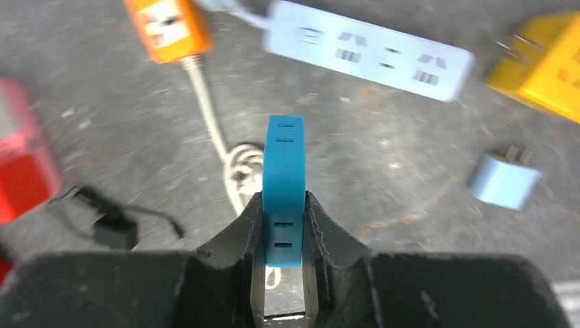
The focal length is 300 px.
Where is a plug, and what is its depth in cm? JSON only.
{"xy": [504, 180], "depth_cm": 27.3}
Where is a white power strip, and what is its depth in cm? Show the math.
Pixel: (410, 63)
Edges: (268, 24), (465, 78)
Apparent size = √((465 − 268)² + (78 − 24)²) = 204 px
Actual size ≈ 17.5 cm
Depth = focal length × actual size ÷ apparent size = 300 × 17.5 ÷ 204 = 25.7 cm
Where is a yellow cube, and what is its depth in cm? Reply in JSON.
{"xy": [534, 76], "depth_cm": 21.2}
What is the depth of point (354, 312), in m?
0.041
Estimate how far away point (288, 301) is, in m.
0.408
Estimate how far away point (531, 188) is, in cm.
29.9
